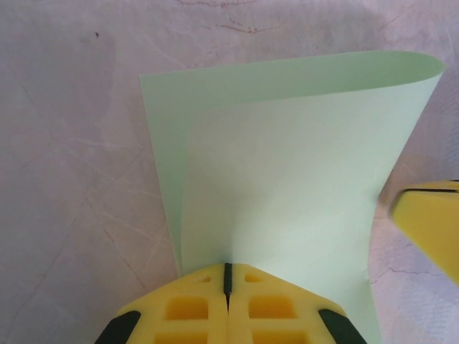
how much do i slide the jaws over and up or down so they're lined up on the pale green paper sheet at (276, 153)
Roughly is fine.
right by 2 centimetres / up by 4 centimetres

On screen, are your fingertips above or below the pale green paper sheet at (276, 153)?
below

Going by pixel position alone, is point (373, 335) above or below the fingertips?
below

